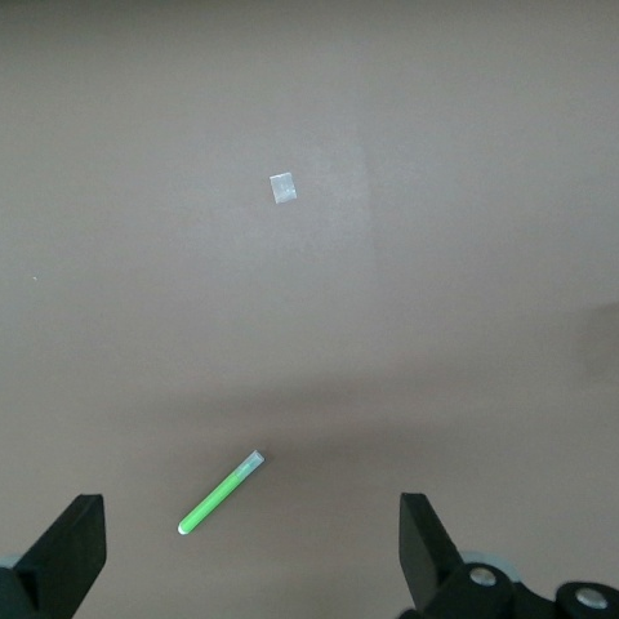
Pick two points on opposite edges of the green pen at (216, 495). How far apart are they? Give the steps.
Physical size ≈ 13.3 cm
Edge pixels: (179, 532), (260, 454)
Size in pixels = √((260 - 179)² + (532 - 454)²) = 112 px
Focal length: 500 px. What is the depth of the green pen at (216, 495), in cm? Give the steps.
Distance = focal length · physical size / size in pixels = 500 · 13.3 / 112 = 59.4 cm
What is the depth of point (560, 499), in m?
0.562
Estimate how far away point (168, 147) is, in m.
0.551
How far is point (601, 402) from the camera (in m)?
0.551
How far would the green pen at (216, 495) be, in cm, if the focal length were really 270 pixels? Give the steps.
Distance = focal length · physical size / size in pixels = 270 · 13.3 / 112 = 32.1 cm
